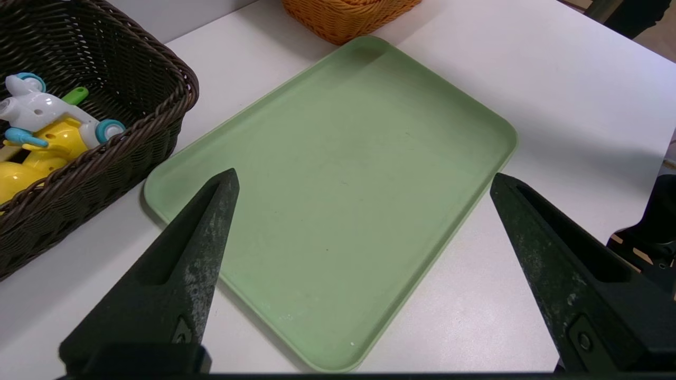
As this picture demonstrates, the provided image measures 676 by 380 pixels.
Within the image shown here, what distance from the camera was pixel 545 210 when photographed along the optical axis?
3.88 inches

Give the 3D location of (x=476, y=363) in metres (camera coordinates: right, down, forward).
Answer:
(0.124, 0.153, 0.301)

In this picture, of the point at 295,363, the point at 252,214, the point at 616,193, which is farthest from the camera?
the point at 616,193

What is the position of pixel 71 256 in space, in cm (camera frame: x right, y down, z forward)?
(-23.9, 5.7, 30.2)

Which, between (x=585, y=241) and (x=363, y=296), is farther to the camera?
(x=363, y=296)

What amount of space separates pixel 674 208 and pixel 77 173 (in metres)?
0.68

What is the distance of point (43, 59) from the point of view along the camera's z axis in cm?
33.7

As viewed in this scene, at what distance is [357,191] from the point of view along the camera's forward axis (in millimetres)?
373

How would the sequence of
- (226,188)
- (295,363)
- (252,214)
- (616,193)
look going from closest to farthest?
1. (226,188)
2. (295,363)
3. (252,214)
4. (616,193)

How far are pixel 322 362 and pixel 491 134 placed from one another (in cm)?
34.6

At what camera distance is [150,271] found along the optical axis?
0.08 meters

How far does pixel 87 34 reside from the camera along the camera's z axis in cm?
33.4

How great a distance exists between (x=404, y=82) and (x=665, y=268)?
47.7cm

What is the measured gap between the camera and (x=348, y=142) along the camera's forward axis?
405mm

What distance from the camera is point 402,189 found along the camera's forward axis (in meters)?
0.38

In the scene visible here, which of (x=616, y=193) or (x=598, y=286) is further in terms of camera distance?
(x=616, y=193)

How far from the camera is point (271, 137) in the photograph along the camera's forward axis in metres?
0.39

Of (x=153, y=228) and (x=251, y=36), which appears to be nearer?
(x=153, y=228)

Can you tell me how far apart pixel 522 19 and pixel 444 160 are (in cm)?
38.6

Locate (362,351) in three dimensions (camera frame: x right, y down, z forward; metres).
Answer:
(0.022, 0.137, 0.293)

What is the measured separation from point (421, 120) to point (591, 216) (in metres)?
0.23

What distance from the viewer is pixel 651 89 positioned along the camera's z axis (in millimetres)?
543

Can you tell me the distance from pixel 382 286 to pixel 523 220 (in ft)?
0.77
